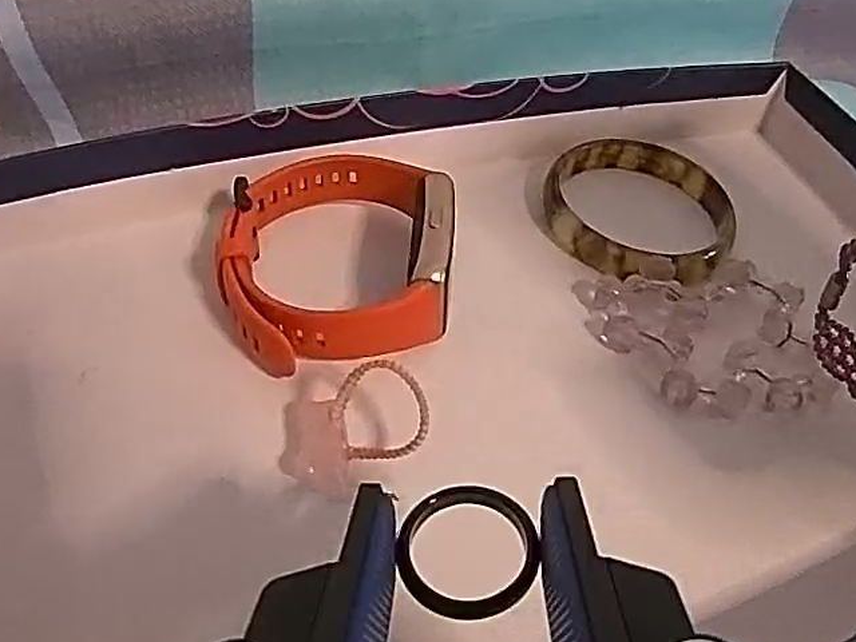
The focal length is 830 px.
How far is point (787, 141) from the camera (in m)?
0.293
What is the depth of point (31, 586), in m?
0.148
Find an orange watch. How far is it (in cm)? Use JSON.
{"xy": [280, 333], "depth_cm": 18.4}
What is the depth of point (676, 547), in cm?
17.5
